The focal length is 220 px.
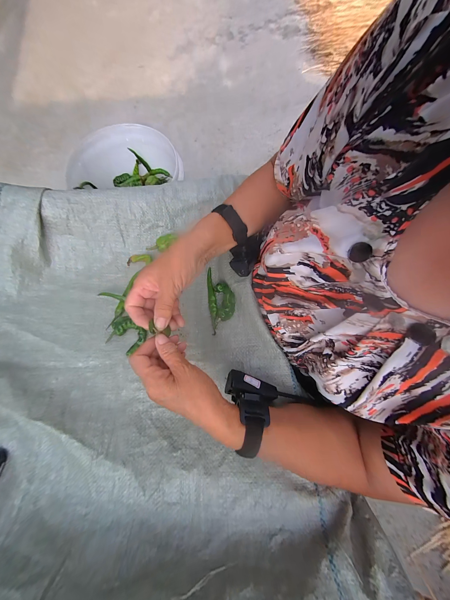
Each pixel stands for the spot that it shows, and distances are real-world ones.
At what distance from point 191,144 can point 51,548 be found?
1410 millimetres

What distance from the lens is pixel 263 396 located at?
29.5 centimetres

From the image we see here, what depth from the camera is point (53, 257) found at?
397 mm

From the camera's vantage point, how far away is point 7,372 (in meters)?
0.333

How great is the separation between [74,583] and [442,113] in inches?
21.09

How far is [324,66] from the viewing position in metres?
1.344

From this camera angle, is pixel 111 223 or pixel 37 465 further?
pixel 111 223

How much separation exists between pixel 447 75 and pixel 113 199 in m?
0.422

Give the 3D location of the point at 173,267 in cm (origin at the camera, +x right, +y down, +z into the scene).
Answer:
(-6.3, -4.0, 26.6)

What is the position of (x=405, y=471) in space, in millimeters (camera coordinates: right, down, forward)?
(175, 166, 210)

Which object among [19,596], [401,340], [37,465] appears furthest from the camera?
[37,465]

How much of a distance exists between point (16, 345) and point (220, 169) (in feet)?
3.388

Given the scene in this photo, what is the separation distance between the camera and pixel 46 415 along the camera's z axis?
0.310 metres

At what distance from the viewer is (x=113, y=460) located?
302mm

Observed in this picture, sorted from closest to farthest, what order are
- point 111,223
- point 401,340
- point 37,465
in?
point 401,340
point 37,465
point 111,223

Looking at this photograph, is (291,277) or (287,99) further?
(287,99)

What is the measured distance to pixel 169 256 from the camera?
0.890 feet

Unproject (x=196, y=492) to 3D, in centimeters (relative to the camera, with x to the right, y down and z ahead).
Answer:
(-3.8, 25.9, 29.1)

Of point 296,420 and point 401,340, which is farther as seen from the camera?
point 296,420

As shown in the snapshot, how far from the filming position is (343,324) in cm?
21.4

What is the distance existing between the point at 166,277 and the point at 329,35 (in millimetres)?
2152

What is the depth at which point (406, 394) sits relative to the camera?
0.668 feet

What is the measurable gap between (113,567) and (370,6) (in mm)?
2901
